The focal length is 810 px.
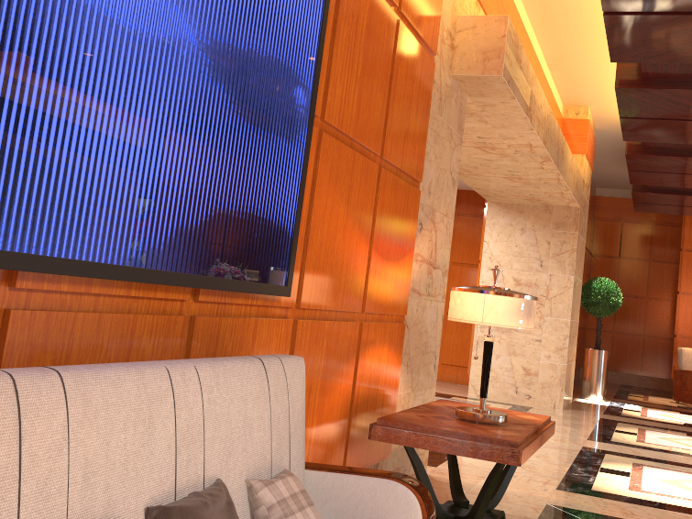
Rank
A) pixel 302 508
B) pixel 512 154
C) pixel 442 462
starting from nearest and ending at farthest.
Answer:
pixel 302 508
pixel 442 462
pixel 512 154

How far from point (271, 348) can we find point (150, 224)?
1.05 metres

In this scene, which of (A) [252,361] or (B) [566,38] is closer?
(A) [252,361]

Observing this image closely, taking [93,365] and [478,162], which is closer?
[93,365]

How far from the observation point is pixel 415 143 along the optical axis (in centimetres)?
468

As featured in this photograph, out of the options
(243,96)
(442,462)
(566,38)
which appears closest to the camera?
(243,96)

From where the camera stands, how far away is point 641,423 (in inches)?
411

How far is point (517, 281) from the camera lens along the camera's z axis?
37.0ft

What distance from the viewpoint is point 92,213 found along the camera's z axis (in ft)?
6.72

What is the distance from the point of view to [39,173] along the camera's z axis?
1.87 meters

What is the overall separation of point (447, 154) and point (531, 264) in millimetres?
6017

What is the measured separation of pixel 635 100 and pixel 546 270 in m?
4.10

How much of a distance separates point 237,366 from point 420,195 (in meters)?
2.65

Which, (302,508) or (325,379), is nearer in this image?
(302,508)

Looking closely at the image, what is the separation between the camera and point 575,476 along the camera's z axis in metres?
6.33

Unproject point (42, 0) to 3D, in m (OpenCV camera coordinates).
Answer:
(-0.68, -0.58, 1.81)

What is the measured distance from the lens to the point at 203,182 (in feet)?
8.22

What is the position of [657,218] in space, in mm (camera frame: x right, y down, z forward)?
(6717, -869, 17182)

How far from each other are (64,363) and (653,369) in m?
16.6

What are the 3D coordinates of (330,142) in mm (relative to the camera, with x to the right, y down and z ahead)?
(-68, -510, 3522)

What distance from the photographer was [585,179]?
1138 centimetres

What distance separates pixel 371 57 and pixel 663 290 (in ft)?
48.5

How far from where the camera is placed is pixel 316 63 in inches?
125
